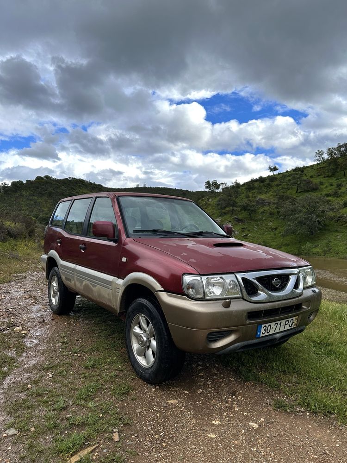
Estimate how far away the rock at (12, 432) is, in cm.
219.9
